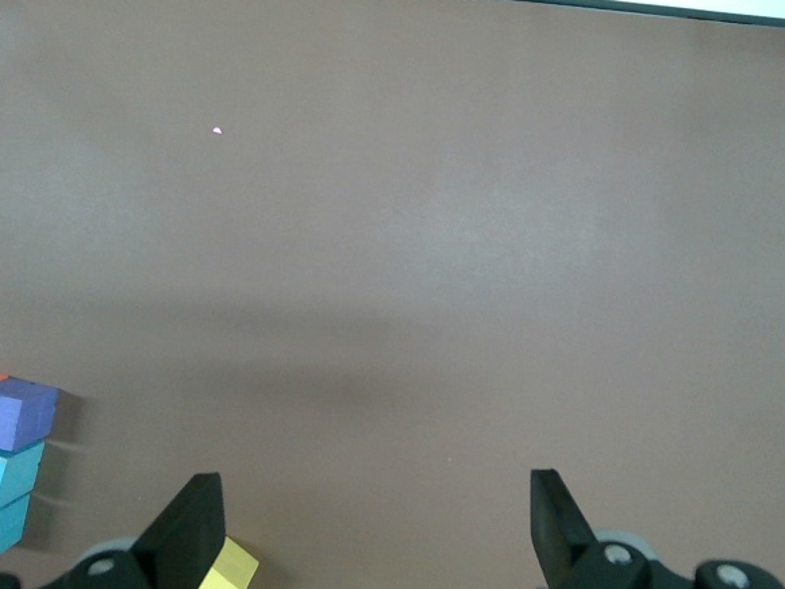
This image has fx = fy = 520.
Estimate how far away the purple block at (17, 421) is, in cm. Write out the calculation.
Actual size: about 8.2 cm
Edge pixels: (17, 380), (17, 450)
Size in the image = 450 - 380 = 70 px
Distance from the camera = focal length * actual size / size in the image = 520 * 8.2 / 70 = 60.9 cm
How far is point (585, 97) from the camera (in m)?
0.607
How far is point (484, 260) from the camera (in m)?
0.615
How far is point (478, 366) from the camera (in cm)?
62.0
